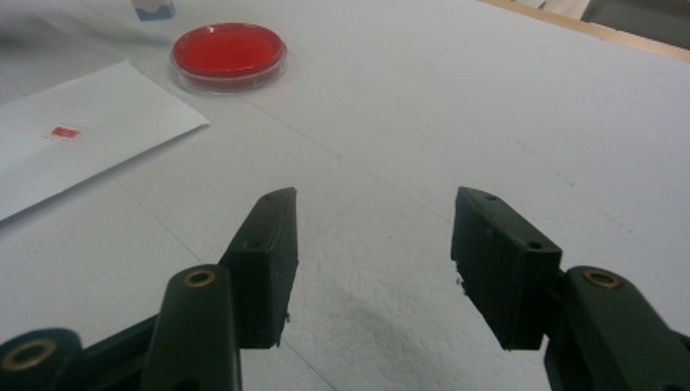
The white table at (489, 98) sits 0.25 metres from the camera.
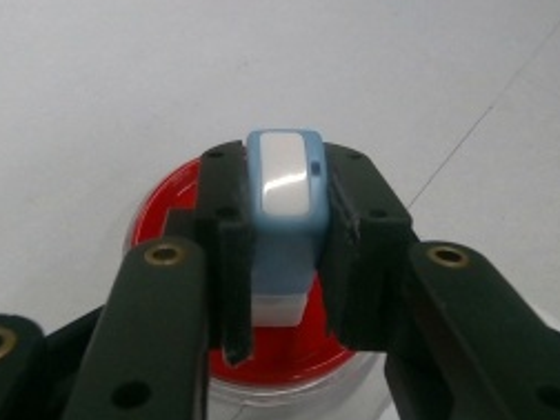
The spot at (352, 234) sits 0.09 metres from the camera.
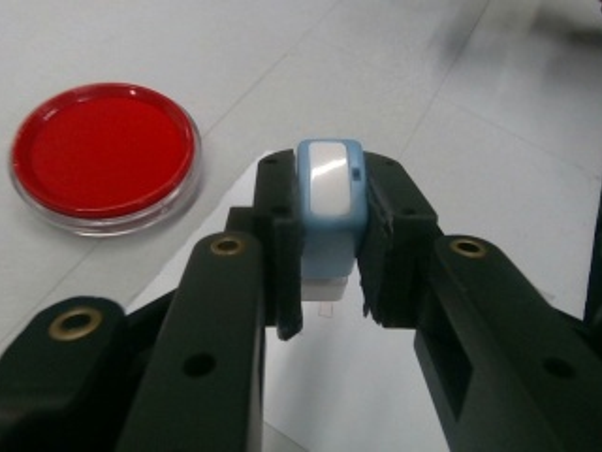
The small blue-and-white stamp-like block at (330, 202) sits 0.10 metres from the camera.
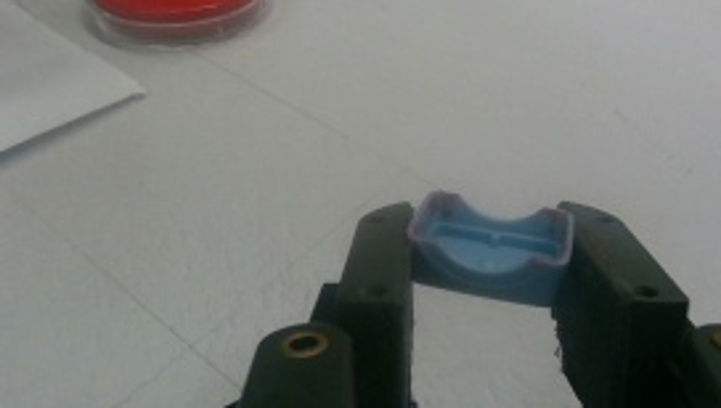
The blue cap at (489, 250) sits 0.08 metres from the camera.
